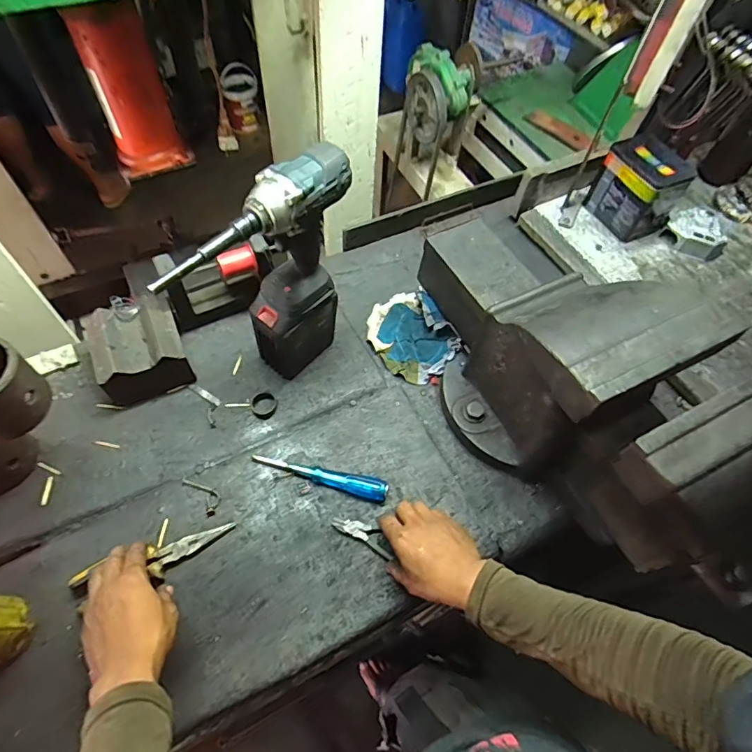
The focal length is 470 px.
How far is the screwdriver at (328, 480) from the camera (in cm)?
66.2
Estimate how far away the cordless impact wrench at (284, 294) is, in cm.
62.0
